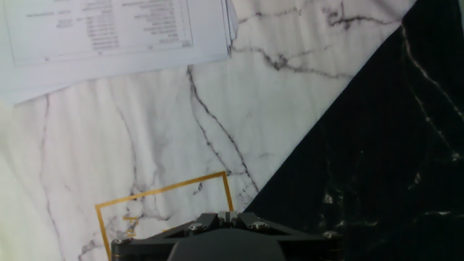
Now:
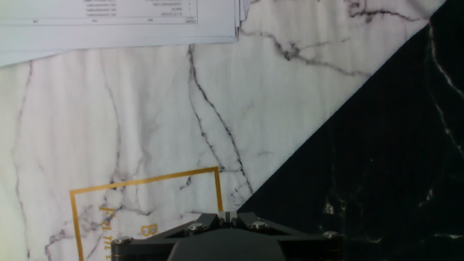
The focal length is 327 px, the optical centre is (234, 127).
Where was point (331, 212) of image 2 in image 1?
[330, 202]
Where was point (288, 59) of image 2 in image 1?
[278, 69]
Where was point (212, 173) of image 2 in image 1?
[221, 177]
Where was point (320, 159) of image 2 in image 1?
[315, 155]
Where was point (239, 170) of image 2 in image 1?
[244, 172]
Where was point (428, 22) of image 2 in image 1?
[400, 23]
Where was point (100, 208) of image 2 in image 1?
[124, 218]
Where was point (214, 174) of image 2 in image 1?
[223, 178]
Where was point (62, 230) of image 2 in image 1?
[92, 241]
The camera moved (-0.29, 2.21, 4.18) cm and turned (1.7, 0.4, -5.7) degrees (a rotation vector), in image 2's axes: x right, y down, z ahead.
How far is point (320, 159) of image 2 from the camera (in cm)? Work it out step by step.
In image 1: (315, 155)
Lens distortion: small
With the camera's turn undone = (315, 155) rotated by (-1.7, -0.4, 5.7) degrees = (309, 173)
Shift in y = 173 - 159 = 14 px
Pixels from centre = 173 - 127 = 46 px
Depth = (focal length * move down - pixels from centre * move ahead) / shift = (327 * 2.21 - 46 * 4.18) / 14 = (722.67 - 192.28) / 14 = 530.39 / 14 = 37.9 cm
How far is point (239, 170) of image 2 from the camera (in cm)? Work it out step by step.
In image 1: (244, 172)
Lens distortion: small
With the camera's turn undone = (244, 172) rotated by (-1.7, -0.4, 5.7) degrees = (237, 183)
Shift in y = 183 - 170 = 13 px
Pixels from centre = 183 - 127 = 56 px
Depth = (focal length * move down - pixels from centre * move ahead) / shift = (327 * 2.21 - 56 * 4.18) / 13 = (722.67 - 234.08) / 13 = 488.59 / 13 = 37.6 cm
